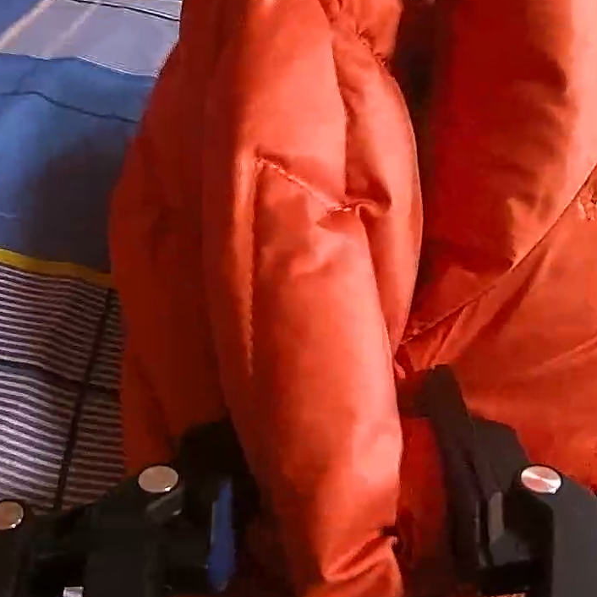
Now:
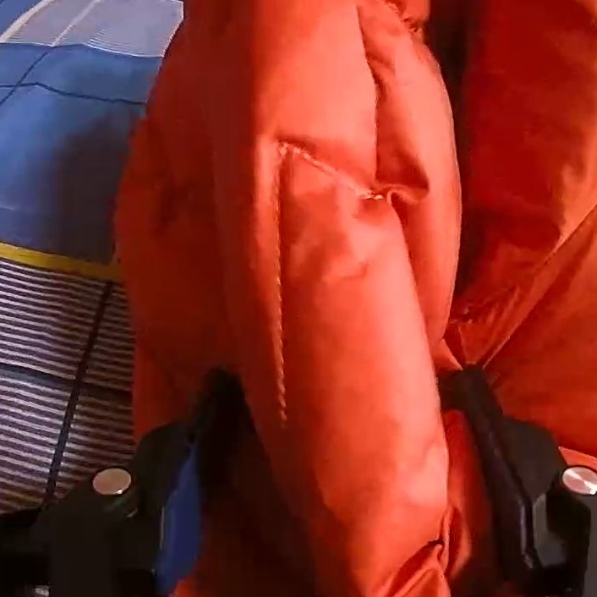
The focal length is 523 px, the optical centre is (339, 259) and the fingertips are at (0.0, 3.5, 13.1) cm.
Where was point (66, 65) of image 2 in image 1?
[58, 77]
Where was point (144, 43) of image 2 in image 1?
[132, 60]
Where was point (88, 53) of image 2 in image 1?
[79, 67]
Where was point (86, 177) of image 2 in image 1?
[80, 186]
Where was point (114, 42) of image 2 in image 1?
[104, 58]
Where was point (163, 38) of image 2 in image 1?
[153, 58]
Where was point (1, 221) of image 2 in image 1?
[1, 228]
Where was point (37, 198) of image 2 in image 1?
[34, 206]
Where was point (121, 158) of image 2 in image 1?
[114, 170]
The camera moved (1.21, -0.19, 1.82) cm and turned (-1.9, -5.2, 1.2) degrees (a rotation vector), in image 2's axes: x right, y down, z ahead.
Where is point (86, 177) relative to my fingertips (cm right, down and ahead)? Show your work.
Same point in image 1: (80, 186)
Lens distortion: large, but it mostly cancels out here
Without the rotation = (80, 186) rotated by (1.9, 5.2, -1.2) degrees = (134, 176)
Parallax in x = 134 - 86 = 48 px
Pixels from centre = 134 - 339 = -205 px
Depth = (focal length * move right - pixels from centre * move ahead) / parallax = (523 * 1.21 - (-205) * 1.82) / 48 = (632.83 - (-373.1)) / 48 = 1005.93 / 48 = 21.0 cm
Right of the camera: about -11.2 cm
Down from the camera: about -3.6 cm
From the fingertips = (right, down, depth) - fingertips = (-11.2, -3.6, 21.0) - (0.0, 3.5, 13.1) = (-11.2, -7.1, 7.9) cm
Between the fingers? no
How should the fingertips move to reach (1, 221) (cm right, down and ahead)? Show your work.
Same point in image 1: (1, 228)
Lens distortion: large, but it mostly cancels out here
Without the rotation = (1, 228) rotated by (1.9, 5.2, -1.2) degrees = (63, 219)
Parallax in x = 63 - 1 = 62 px
Pixels from centre = 63 - 339 = -276 px
Depth = (focal length * move right - pixels from centre * move ahead) / parallax = (523 * 1.21 - (-276) * 1.82) / 62 = (632.83 - (-502.32)) / 62 = 1135.15 / 62 = 18.3 cm
Right of the camera: about -13.9 cm
Down from the camera: about -1.5 cm
From the fingertips = (right, down, depth) - fingertips = (-13.9, -1.5, 18.3) - (0.0, 3.5, 13.1) = (-13.9, -5.0, 5.2) cm
Between the fingers? no
